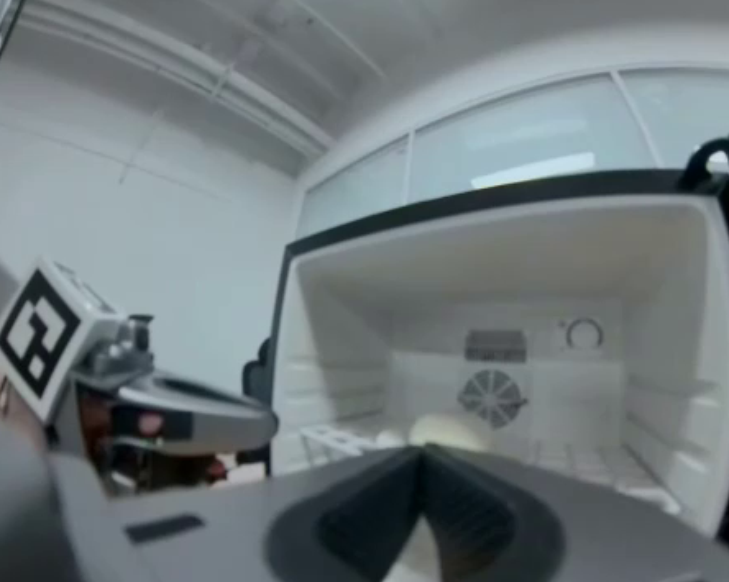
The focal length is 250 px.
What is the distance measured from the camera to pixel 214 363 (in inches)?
59.66

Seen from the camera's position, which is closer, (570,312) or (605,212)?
(605,212)

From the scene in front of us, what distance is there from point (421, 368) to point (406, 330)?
0.067 meters

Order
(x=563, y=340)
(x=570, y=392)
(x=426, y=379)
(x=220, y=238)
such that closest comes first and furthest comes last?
(x=570, y=392)
(x=563, y=340)
(x=426, y=379)
(x=220, y=238)

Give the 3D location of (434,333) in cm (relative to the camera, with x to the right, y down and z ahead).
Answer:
(10.5, 6.4, 36.1)

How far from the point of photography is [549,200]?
0.123m

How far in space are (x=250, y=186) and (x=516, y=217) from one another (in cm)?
222.6

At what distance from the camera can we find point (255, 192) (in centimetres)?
195.8

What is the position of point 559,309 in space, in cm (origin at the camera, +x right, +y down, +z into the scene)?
(24.3, 1.6, 25.1)

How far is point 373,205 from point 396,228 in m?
1.227

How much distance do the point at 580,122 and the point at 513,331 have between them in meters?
1.027

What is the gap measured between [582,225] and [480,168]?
996 mm

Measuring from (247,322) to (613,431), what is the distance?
6.202 ft

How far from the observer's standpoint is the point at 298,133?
6.299 feet

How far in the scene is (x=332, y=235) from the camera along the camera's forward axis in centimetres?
24.8

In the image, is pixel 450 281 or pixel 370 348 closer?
pixel 450 281

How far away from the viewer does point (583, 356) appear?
0.709 ft

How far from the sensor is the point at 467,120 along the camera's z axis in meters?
1.065

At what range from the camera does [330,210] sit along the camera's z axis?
5.466ft

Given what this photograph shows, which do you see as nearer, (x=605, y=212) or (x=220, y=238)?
(x=605, y=212)

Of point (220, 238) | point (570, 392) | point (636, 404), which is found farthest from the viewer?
point (220, 238)

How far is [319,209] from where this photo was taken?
5.881 ft

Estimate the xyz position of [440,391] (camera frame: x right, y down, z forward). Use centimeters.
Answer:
(10.8, 14.6, 32.7)
